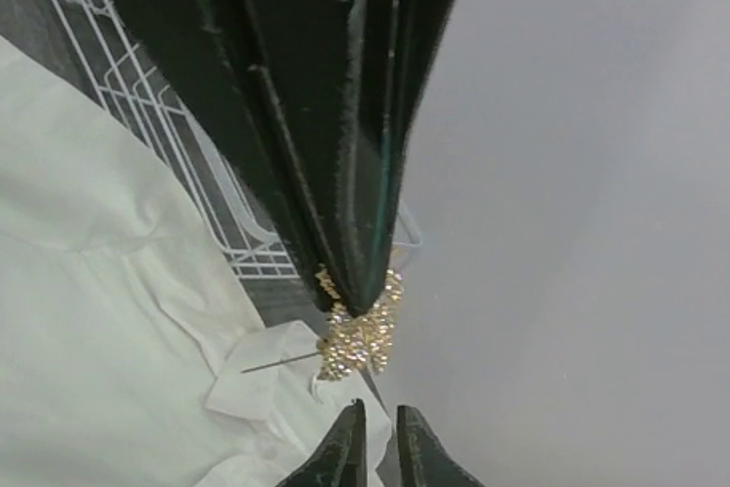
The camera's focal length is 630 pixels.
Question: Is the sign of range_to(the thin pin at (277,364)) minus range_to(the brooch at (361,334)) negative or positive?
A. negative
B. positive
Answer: B

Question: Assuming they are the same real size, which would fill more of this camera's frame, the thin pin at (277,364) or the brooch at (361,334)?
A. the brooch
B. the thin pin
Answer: A

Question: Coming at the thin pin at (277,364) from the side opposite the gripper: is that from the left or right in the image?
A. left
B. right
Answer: A

